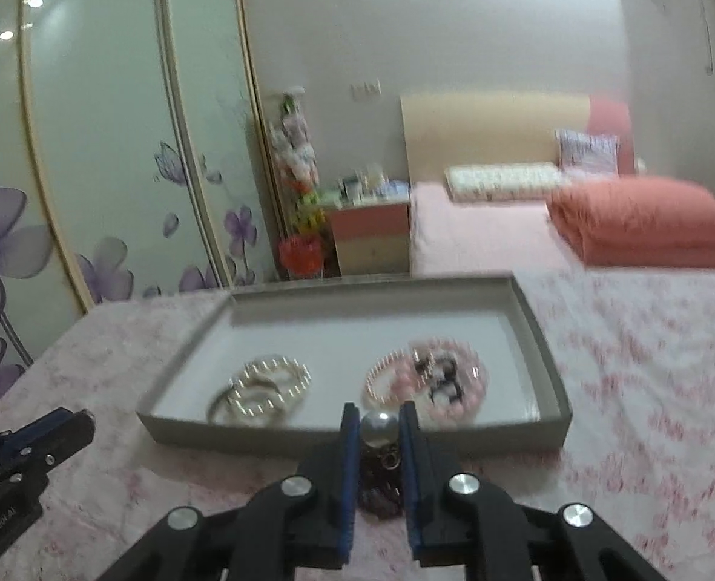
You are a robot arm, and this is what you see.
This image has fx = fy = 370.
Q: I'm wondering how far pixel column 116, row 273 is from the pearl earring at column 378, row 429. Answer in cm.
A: Roughly 126.3 centimeters.
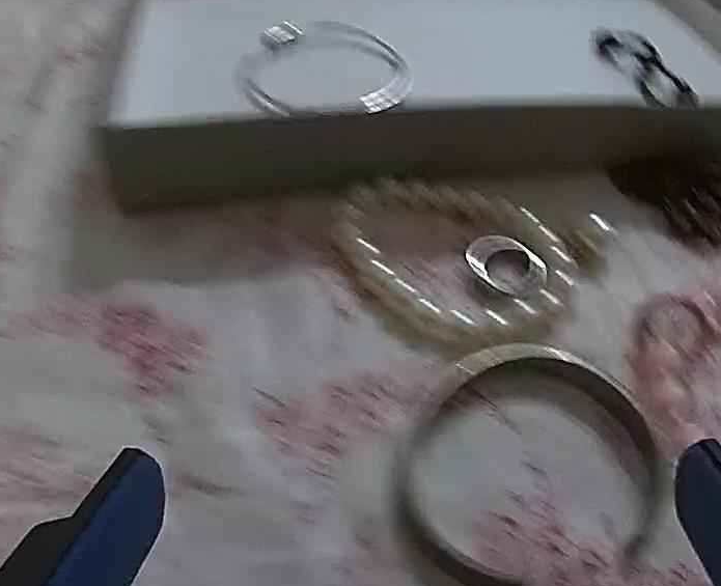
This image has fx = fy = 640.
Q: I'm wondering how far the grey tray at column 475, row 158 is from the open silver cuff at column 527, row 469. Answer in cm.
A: Roughly 10.8 centimeters.
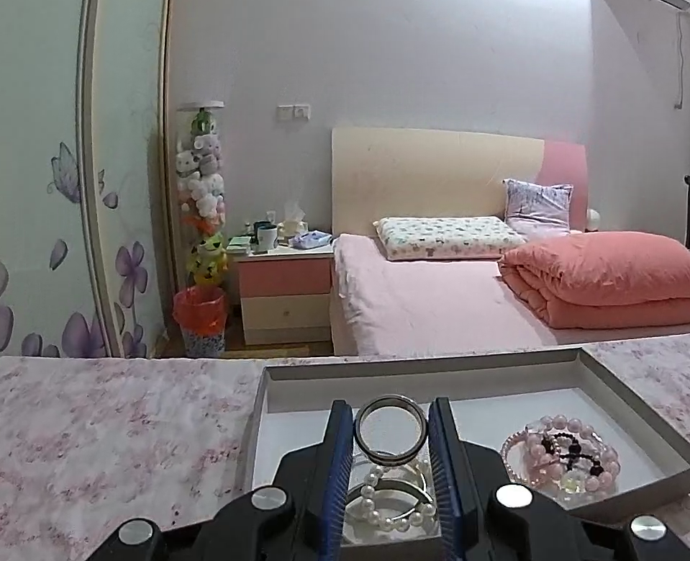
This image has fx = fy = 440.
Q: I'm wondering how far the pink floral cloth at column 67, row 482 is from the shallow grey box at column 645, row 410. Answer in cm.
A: Roughly 48.4 centimeters.
